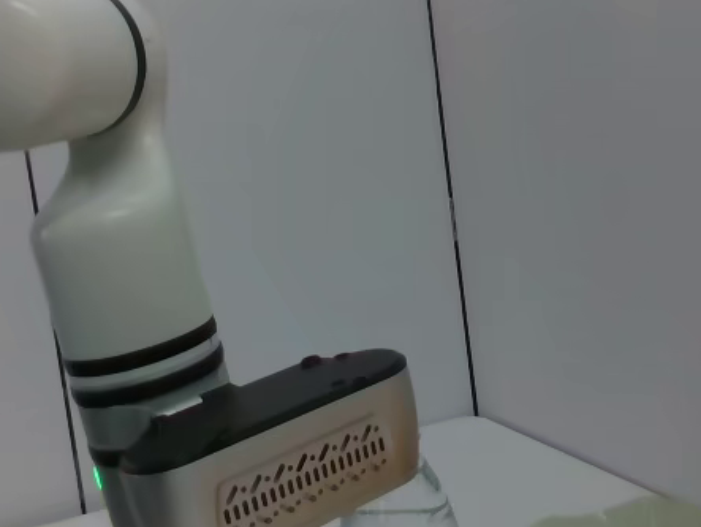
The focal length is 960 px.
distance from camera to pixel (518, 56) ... 832 mm
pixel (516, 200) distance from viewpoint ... 875 mm
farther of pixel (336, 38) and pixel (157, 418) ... pixel (336, 38)
